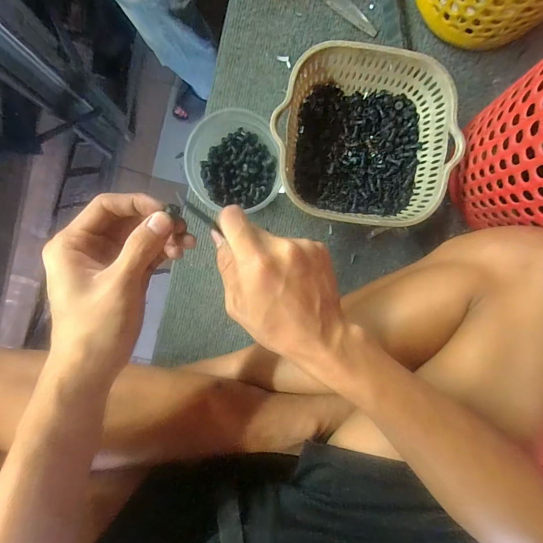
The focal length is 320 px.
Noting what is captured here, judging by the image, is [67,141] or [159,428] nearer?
[159,428]

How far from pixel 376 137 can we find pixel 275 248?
292 mm

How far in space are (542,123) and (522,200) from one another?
2.94 inches

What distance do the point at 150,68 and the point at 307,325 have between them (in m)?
1.507

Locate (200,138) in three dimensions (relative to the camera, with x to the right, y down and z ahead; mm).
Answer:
(-85, -159, 385)

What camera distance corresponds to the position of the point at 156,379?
332 mm

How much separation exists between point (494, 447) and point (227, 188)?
1.205ft

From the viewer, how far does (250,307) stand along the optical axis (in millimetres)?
226

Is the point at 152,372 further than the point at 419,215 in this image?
No

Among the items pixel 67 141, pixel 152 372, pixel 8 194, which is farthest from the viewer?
pixel 67 141

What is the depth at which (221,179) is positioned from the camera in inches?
16.05

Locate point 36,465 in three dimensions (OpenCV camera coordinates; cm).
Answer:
(-15.4, 12.7, 21.1)

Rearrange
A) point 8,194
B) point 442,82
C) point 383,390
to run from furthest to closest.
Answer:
point 8,194, point 442,82, point 383,390

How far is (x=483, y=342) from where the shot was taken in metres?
0.281

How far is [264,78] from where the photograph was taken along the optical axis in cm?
43.1

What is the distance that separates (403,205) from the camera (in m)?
0.407

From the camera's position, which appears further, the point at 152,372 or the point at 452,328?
the point at 152,372

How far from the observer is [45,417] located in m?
0.209

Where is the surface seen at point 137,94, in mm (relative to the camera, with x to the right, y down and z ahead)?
(-552, -729, 1327)

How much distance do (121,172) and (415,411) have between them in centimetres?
144.3

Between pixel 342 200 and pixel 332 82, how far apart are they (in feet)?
0.479

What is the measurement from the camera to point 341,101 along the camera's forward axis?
41.6 cm

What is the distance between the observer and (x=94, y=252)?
0.723ft
